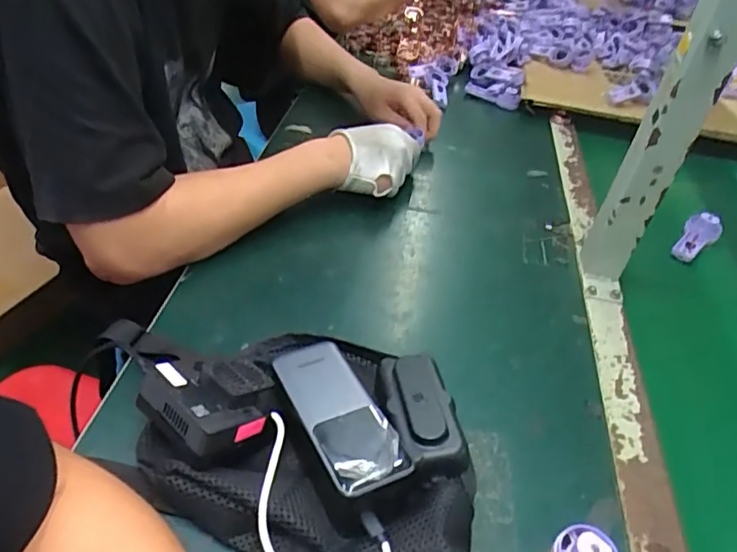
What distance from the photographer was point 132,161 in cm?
48.2

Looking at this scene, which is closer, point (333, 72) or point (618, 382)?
point (618, 382)

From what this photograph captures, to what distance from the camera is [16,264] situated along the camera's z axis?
1017 millimetres

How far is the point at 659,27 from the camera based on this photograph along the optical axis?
4.448 ft

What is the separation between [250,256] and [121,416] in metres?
0.204

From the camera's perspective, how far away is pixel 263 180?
1.984 feet

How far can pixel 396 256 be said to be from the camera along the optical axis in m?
0.597

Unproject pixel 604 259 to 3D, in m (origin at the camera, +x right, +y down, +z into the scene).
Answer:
(0.254, -0.018, 0.614)

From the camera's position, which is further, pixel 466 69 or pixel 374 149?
pixel 466 69

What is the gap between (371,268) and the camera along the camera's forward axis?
1.918 ft

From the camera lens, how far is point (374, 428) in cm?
38.2

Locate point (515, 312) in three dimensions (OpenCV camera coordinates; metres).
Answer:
(0.149, 0.037, 0.575)

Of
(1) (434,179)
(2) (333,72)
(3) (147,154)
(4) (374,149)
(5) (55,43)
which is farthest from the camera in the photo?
(2) (333,72)

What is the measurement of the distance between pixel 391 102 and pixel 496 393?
0.418m

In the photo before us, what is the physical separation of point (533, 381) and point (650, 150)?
242mm

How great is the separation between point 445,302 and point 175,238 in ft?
0.894

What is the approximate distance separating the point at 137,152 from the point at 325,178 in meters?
0.217

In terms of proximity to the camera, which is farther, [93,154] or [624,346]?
[624,346]

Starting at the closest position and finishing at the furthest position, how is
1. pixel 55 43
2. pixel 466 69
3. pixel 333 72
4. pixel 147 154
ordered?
1. pixel 55 43
2. pixel 147 154
3. pixel 333 72
4. pixel 466 69

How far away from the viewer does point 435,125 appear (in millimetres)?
773

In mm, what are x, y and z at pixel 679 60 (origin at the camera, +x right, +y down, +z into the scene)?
(266, -185, 492)

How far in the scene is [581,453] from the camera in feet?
1.474

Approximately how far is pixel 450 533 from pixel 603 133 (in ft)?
2.545
